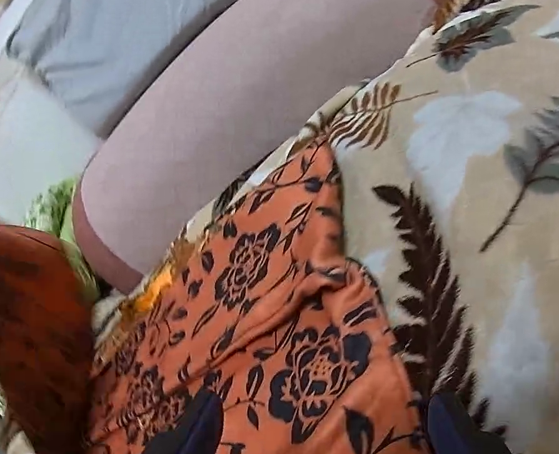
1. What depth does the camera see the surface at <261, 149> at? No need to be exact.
about 52 centimetres
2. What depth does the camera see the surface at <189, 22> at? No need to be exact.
about 55 centimetres
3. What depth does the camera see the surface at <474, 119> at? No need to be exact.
about 23 centimetres
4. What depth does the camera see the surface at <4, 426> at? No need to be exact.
about 62 centimetres
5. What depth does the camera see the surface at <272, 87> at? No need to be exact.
about 49 centimetres
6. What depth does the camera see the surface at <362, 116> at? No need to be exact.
about 38 centimetres
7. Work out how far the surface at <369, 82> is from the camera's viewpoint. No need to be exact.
about 46 centimetres
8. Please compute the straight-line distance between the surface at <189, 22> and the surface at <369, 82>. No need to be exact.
about 32 centimetres
